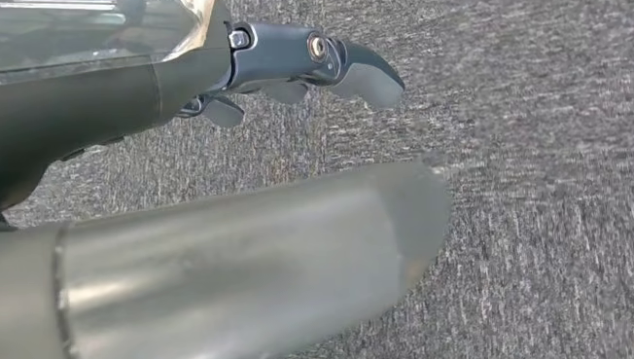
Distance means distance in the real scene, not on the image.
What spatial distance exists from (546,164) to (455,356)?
185 mm

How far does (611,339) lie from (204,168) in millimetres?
410

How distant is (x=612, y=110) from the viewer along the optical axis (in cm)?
37.2

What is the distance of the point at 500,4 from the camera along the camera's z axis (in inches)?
16.49

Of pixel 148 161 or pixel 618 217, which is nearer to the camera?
pixel 618 217

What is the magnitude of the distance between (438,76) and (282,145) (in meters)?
0.171

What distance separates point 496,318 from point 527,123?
0.576 ft

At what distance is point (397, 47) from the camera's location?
1.435 ft

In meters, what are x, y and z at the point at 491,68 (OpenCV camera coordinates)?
(0.164, -0.104, 0.407)

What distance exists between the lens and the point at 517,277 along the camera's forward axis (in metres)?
0.360

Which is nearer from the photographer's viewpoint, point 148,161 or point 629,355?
point 629,355

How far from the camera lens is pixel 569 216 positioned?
1.183ft

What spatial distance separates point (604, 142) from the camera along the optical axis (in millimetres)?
367

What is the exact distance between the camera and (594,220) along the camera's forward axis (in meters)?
0.355

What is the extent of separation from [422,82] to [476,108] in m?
0.058

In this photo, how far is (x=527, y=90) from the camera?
0.394m

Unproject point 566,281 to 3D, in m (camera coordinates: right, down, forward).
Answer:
(0.206, 0.085, 0.350)

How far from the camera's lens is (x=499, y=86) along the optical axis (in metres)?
0.402

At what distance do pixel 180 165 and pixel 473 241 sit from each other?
32.4 centimetres

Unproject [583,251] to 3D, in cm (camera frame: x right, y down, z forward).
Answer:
(22.1, 6.0, 35.2)
